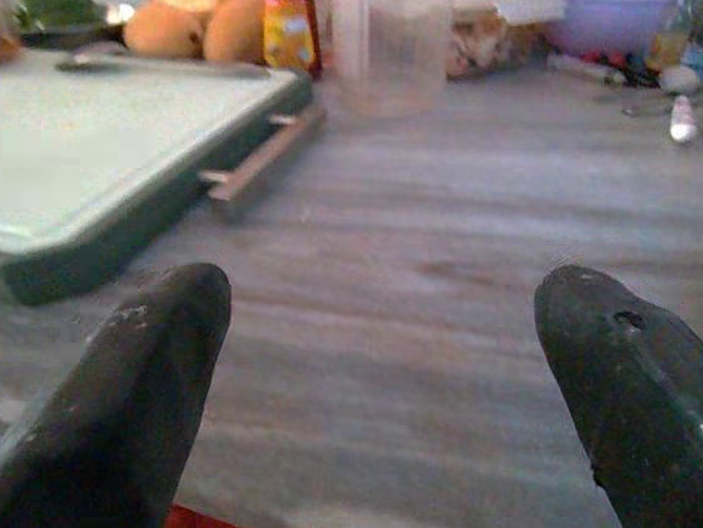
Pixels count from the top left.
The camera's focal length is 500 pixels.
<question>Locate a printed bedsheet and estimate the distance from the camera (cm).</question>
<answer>The camera can't see the printed bedsheet from here.</answer>
